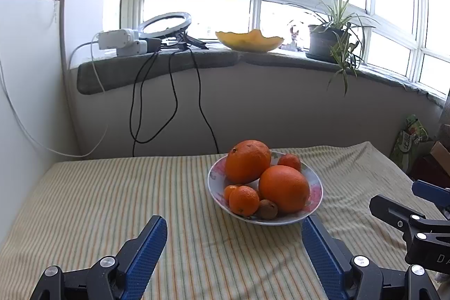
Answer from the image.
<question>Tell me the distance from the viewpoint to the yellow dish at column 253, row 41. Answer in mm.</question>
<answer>463mm</answer>
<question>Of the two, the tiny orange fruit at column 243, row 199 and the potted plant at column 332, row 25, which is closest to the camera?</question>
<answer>The tiny orange fruit</answer>
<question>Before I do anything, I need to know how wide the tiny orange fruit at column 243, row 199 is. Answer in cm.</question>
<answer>3.6cm</answer>
